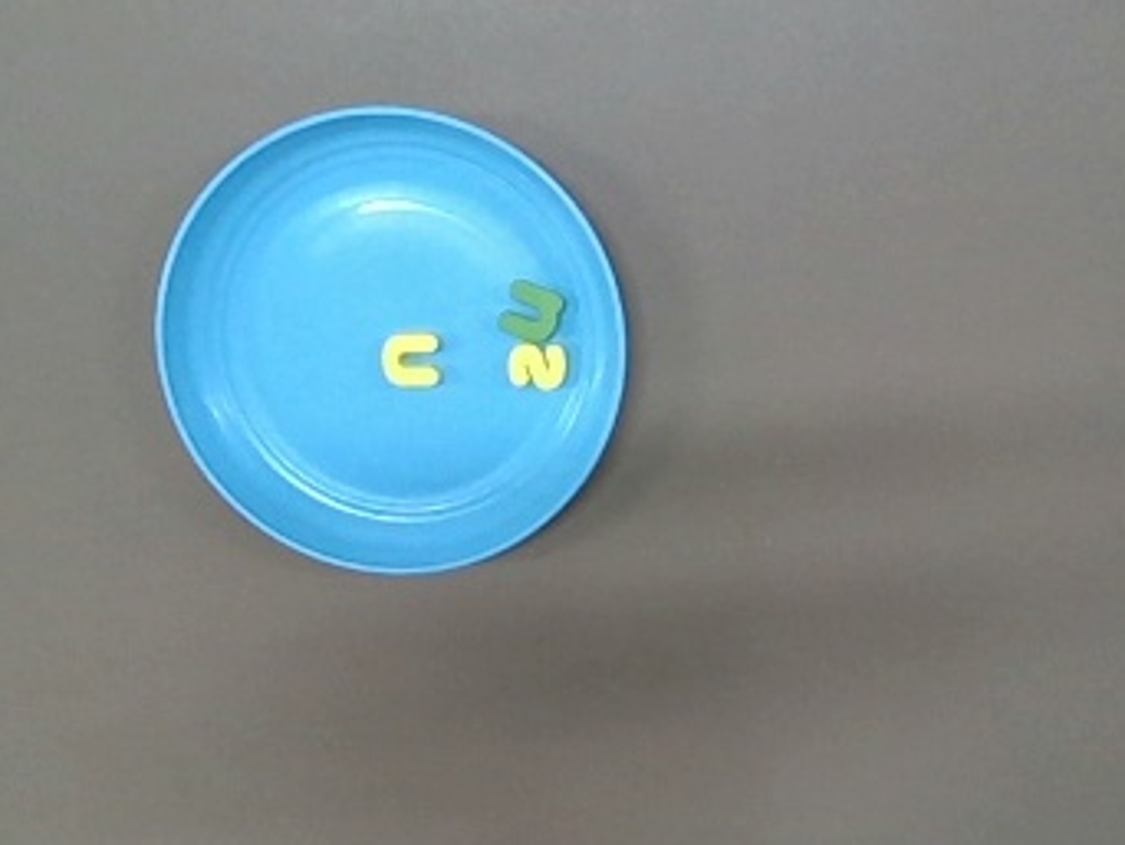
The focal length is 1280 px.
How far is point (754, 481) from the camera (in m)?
0.567
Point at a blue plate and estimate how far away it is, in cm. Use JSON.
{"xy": [393, 346], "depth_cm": 55.0}
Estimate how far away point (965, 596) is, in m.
0.575
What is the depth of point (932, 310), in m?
0.548
